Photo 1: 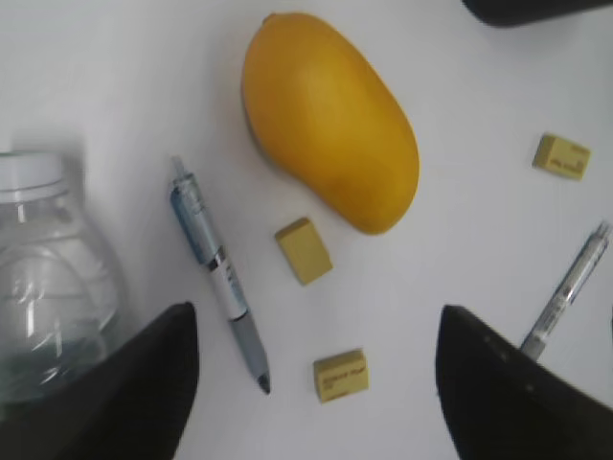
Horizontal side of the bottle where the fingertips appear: right
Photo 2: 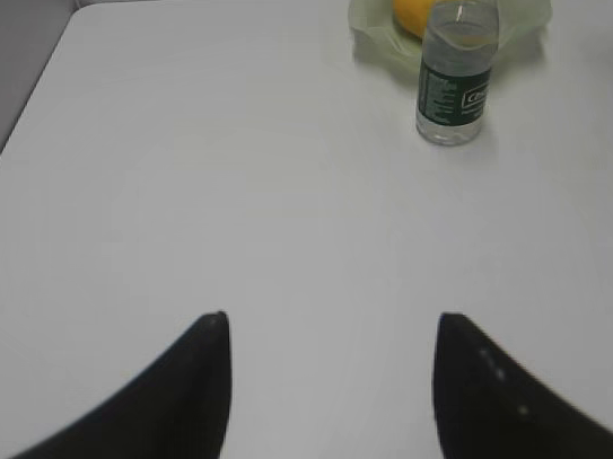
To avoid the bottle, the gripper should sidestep left.
